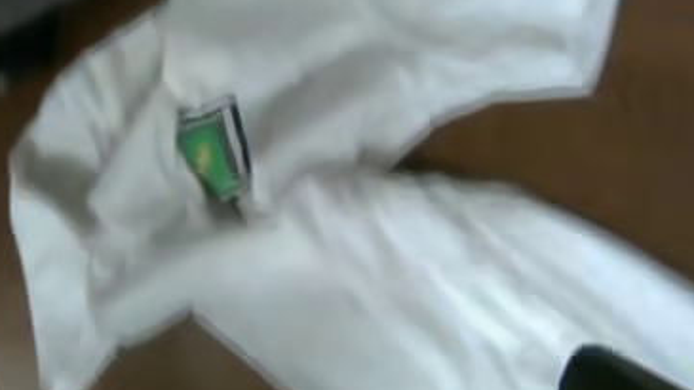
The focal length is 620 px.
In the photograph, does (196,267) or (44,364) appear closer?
(196,267)

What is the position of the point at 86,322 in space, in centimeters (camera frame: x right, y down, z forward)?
(-20.0, 9.8, 46.0)

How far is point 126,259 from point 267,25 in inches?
7.84

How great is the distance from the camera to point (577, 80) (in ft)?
1.400

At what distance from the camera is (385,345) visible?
1.394ft

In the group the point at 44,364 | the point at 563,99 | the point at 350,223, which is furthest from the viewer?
the point at 44,364

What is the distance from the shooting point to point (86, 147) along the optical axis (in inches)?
19.07

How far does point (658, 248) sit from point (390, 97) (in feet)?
0.618

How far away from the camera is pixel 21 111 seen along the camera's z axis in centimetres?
50.3

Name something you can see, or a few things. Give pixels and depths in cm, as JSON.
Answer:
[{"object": "white shirt", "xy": [373, 189], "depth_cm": 39.4}, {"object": "green badge", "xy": [215, 141], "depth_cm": 44.1}]

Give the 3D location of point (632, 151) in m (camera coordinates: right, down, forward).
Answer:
(0.180, -0.029, 0.416)

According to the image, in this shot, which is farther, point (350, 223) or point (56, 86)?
point (56, 86)

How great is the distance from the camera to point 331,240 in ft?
1.305

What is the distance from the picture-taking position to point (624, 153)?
0.417 meters

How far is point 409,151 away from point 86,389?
0.981 feet

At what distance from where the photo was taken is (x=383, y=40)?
45.2cm

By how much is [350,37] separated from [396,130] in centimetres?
8.6

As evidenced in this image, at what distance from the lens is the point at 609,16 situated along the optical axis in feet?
1.405
